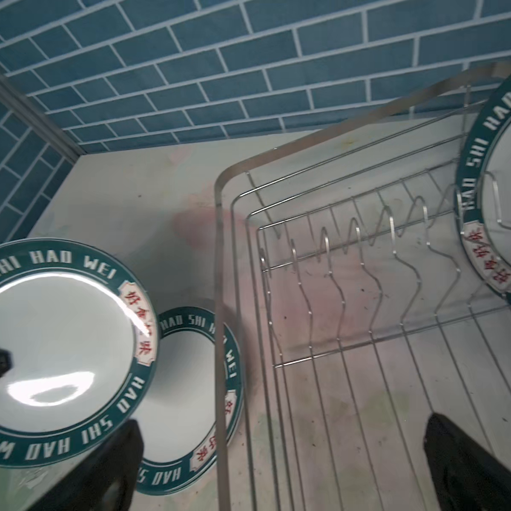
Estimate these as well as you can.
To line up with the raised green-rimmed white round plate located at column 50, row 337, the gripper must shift left.
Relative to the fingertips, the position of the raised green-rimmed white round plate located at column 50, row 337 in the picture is higher.
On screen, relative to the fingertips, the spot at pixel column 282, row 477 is lower.
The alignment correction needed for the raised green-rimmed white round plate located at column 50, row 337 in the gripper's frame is 18.8cm left and 6.7cm down.
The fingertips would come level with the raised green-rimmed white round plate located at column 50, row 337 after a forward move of 12.8cm.
